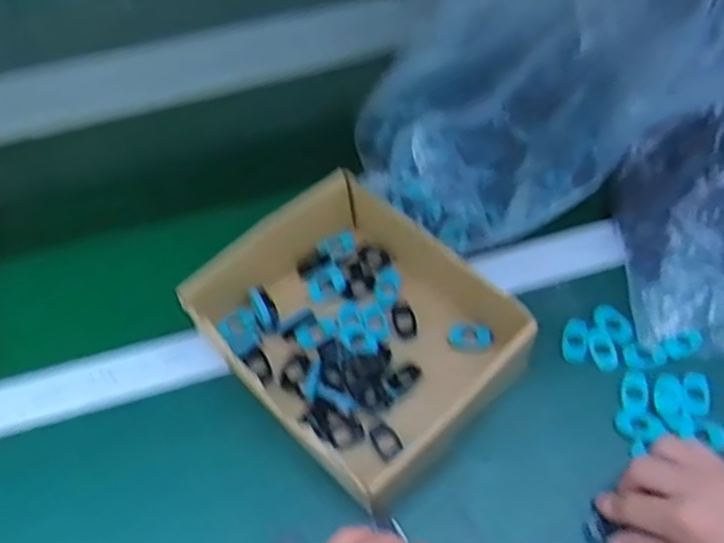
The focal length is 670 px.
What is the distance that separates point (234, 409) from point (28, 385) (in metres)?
0.17

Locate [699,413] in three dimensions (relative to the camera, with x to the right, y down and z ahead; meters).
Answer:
(0.251, 0.105, 0.483)

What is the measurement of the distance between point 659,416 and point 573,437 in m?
0.07

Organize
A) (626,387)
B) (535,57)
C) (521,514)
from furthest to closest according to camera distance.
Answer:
(535,57) → (626,387) → (521,514)

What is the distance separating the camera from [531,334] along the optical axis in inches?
18.68

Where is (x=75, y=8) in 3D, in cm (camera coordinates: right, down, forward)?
(-38.1, -34.9, 92.0)

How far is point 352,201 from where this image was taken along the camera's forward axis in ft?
1.88

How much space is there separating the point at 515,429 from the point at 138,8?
2.569 ft

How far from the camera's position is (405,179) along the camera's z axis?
1.860 ft

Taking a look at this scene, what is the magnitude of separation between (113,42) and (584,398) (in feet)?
2.67

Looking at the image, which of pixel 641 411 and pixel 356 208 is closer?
pixel 641 411

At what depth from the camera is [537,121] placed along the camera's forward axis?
0.59 metres

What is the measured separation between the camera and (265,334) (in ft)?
1.77

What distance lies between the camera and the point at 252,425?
53.4cm

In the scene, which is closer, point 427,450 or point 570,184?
point 427,450

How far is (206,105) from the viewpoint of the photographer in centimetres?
68.3

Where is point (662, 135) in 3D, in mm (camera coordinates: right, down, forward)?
(263, -118, 581)

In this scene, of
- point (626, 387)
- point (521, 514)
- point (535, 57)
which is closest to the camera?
point (521, 514)

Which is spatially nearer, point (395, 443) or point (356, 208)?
point (395, 443)

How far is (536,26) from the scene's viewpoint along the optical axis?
560 mm

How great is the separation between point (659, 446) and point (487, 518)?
0.13 meters

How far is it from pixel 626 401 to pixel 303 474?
25.3 cm

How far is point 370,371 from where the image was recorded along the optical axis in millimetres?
501
